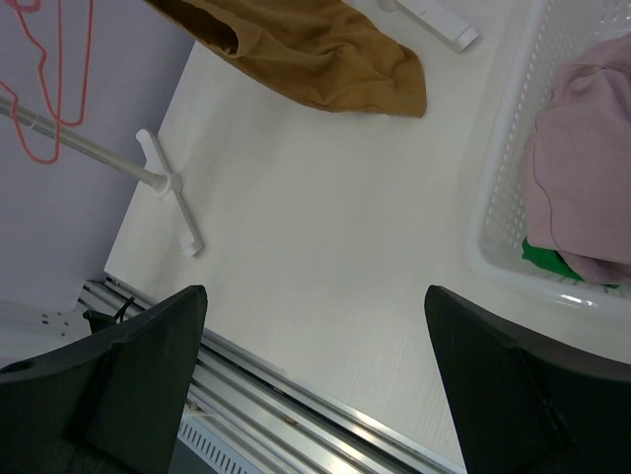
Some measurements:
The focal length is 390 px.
For the white basket near (562, 27) to line up with the gripper, a person would need to move it in this view to the left.
In the image, the sideways direction away from the pink garment near (577, 155) for the gripper is left.
the on-screen vertical direction for getting the white basket near (562, 27) to the pink garment near (577, 155) is down
